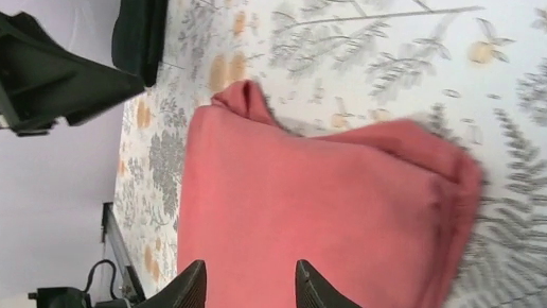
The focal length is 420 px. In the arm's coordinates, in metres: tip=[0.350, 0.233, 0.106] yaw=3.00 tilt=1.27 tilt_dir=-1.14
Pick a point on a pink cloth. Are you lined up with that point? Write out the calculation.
Pink cloth: at (374, 204)
Where the gripper would land if it went straight down: (385, 263)
Gap right in the picture ~ -0.005 m
Gap up in the picture ~ 0.027 m
Picture right, in the arm's axes = (cos(yaw), sin(yaw)) = (cos(3.00), sin(3.00)) = (-0.990, 0.141)
Picture up, in the arm's axes = (-sin(yaw), cos(yaw)) = (-0.141, -0.990)
Move = gap right * picture right + gap up * picture up = -0.005 * (-0.990, 0.141) + 0.027 * (-0.141, -0.990) = (0.001, -0.027) m
Goal = tip + move = (0.350, 0.233) + (0.001, -0.027) = (0.351, 0.206) m
Distance to move = sqrt(0.001**2 + (-0.027)**2) = 0.027 m
Lined up (within 0.02 m)? 0.027 >= 0.02, so no
